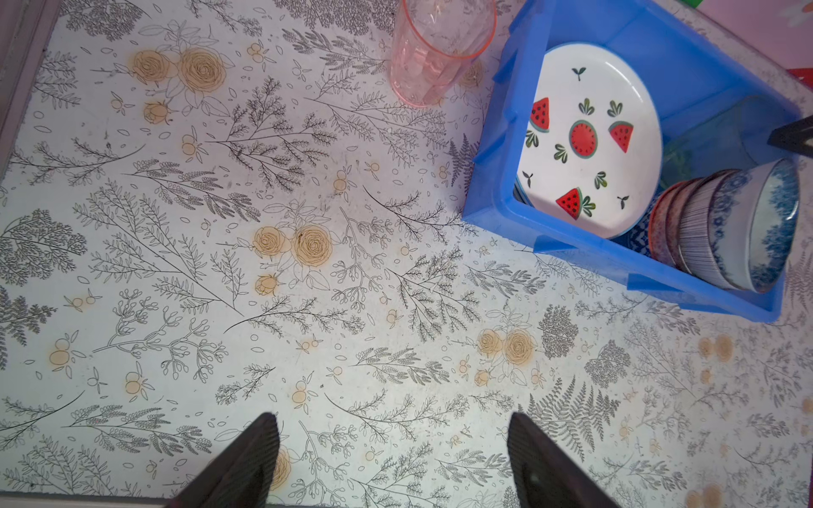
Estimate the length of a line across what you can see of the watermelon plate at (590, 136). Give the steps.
Physical size: about 4.1 cm
Edges: (583, 120), (583, 158)
Size in the image = 158 - 120 = 38 px
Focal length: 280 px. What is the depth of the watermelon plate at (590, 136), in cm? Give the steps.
Depth = focal length * physical size / size in the image = 280 * 4.1 / 38 = 30.2 cm
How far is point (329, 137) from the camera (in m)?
0.296
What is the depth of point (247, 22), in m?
0.280
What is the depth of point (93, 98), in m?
0.247
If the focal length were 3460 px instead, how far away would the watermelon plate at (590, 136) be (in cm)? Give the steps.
Depth = focal length * physical size / size in the image = 3460 * 4.1 / 38 = 373.3 cm
